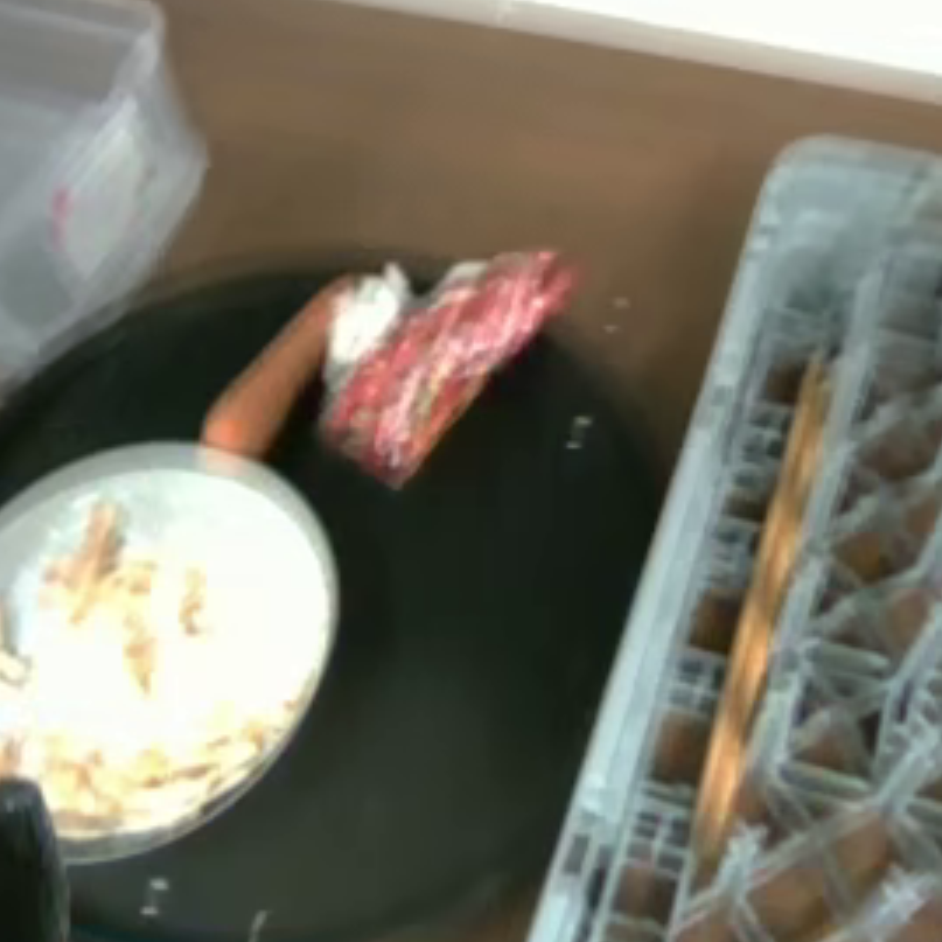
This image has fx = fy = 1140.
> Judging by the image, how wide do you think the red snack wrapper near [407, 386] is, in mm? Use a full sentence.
The red snack wrapper near [407, 386] is roughly 53 millimeters across.
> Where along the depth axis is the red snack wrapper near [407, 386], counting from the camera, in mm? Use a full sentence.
Seen from the camera, the red snack wrapper near [407, 386] lies at a depth of 563 millimeters.
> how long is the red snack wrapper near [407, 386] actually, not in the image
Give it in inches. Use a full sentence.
The actual length of the red snack wrapper near [407, 386] is close to 5.3 inches.
